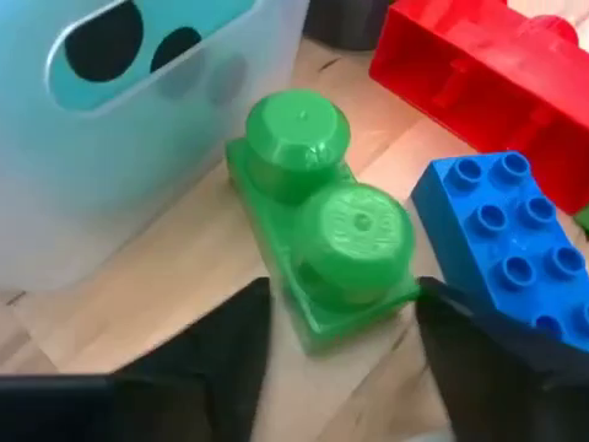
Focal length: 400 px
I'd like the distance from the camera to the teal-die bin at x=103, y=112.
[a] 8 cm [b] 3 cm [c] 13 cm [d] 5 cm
[a] 8 cm
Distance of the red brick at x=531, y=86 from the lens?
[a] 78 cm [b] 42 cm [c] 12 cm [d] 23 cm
[c] 12 cm
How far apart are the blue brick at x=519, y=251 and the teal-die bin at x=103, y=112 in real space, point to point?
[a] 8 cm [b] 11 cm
[b] 11 cm
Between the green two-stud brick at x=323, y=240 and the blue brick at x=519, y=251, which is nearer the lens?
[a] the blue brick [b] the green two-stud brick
[b] the green two-stud brick
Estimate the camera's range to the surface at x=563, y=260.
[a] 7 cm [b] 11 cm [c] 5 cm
[b] 11 cm
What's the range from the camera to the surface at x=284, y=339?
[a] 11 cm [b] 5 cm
[a] 11 cm
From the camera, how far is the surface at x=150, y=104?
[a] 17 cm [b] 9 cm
[b] 9 cm
